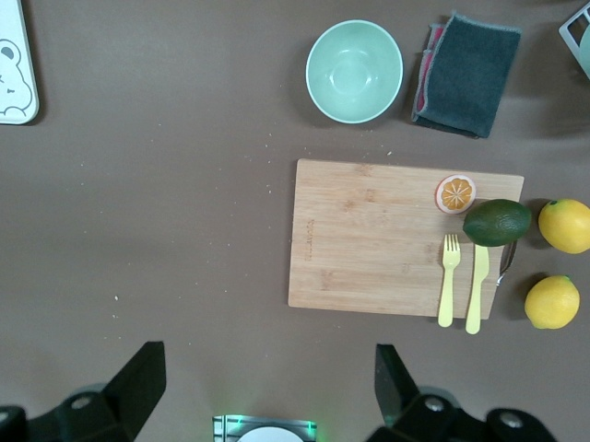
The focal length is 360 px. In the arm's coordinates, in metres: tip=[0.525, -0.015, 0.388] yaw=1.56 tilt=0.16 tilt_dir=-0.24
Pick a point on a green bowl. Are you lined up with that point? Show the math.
Green bowl: at (355, 66)
Going straight down, the gripper lands at: (296, 195)
Offset right in the image ≈ 0.080 m
Offset up in the image ≈ 0.175 m
Image right, in the arm's axes = (cos(yaw), sin(yaw)) = (cos(1.56), sin(1.56)) = (0.011, 1.000)
Image up, in the arm's axes = (-sin(yaw), cos(yaw)) = (-1.000, 0.011)
Move = offset right × image right + offset up × image up = 0.080 × (0.011, 1.000) + 0.175 × (-1.000, 0.011) = (-0.174, 0.082) m
New position = tip + move = (0.525, -0.015) + (-0.174, 0.082) = (0.351, 0.067) m
Distance to move = √((-0.174)² + 0.082²) = 0.192 m
Lined up (within 0.02 m)? 0.192 ≥ 0.02, so no
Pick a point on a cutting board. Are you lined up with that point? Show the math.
Cutting board: at (370, 225)
Going straight down, the gripper lands at: (296, 195)
Offset right in the image ≈ 0.111 m
Offset up in the image ≈ -0.046 m
Image right, in the arm's axes = (cos(yaw), sin(yaw)) = (cos(1.56), sin(1.56)) = (0.011, 1.000)
Image up, in the arm's axes = (-sin(yaw), cos(yaw)) = (-1.000, 0.011)
Move = offset right × image right + offset up × image up = 0.111 × (0.011, 1.000) + (-0.046) × (-1.000, 0.011) = (0.047, 0.110) m
New position = tip + move = (0.525, -0.015) + (0.047, 0.110) = (0.572, 0.095) m
Distance to move = √(0.047² + 0.110²) = 0.120 m
Lined up (within 0.02 m)? 0.120 ≥ 0.02, so no
